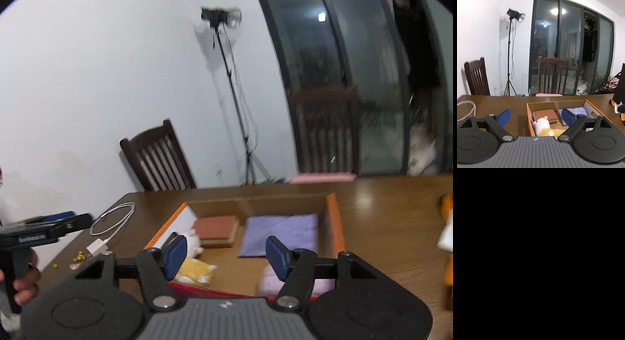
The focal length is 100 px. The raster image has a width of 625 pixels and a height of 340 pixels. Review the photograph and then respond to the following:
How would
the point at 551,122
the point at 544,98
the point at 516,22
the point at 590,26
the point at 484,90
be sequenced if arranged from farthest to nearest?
the point at 590,26 → the point at 516,22 → the point at 484,90 → the point at 544,98 → the point at 551,122

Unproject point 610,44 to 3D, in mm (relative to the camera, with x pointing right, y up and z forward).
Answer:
(2007, 1145, 2058)

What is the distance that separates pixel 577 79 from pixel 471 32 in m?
2.219

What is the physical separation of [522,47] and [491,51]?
64.0 cm

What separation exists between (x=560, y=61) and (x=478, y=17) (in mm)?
1107

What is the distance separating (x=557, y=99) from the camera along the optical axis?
627 millimetres

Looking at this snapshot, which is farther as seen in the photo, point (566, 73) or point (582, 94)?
point (582, 94)

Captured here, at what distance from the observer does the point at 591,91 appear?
7.997 feet

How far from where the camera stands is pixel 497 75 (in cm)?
166.0

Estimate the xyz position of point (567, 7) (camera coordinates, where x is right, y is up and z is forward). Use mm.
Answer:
(662, 1819, 1695)

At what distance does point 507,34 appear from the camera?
1.589 m

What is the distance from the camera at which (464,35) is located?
1.656 feet

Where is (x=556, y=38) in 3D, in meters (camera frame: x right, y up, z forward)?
(0.349, 1.001, 1.937)

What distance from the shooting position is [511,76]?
1.858m

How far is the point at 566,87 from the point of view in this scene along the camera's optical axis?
2.330 metres

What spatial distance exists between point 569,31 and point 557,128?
216.1cm

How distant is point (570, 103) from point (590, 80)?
233.8 centimetres

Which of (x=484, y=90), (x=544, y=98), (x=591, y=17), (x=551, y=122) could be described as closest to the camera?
(x=551, y=122)

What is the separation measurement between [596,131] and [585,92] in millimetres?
2725

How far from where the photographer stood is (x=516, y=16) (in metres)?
1.292

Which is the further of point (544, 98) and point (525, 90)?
point (525, 90)

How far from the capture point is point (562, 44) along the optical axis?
1997 mm
